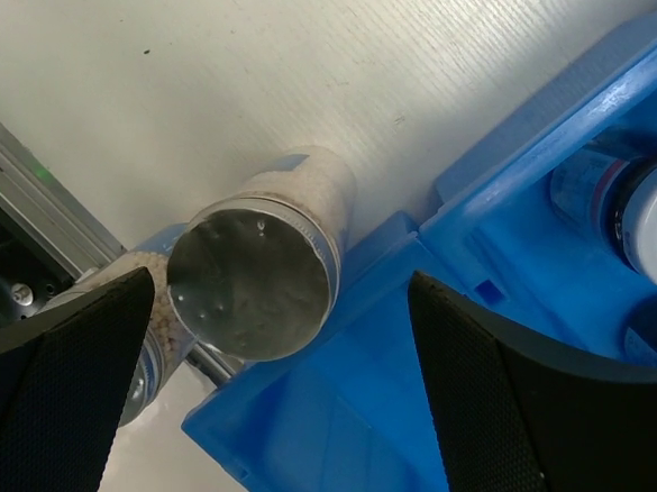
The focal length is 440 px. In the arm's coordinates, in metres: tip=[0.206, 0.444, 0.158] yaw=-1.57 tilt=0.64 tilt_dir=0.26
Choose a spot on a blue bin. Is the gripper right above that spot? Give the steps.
Blue bin: pixel (331, 418)
Where the gripper would land: (279, 278)
Error right in the image ≈ 0.009 m
Error up in the image ≈ -0.151 m
Image right, in the arm's axes = (cos(yaw), sin(yaw)) = (cos(-1.57), sin(-1.57)) = (0.001, -1.000)
Image up, in the arm's axes = (-sin(yaw), cos(yaw)) = (1.000, 0.001)
Move = error right × image right + error up × image up = 0.009 × (0.001, -1.000) + (-0.151) × (1.000, 0.001) = (-0.151, -0.009) m
Goal = tip + move = (0.206, 0.444) + (-0.151, -0.009) = (0.055, 0.435) m
Length of the move = √((-0.151)² + (-0.009)²) = 0.151 m
Lined up (within 0.02 m)? 0.151 ≥ 0.02, so no
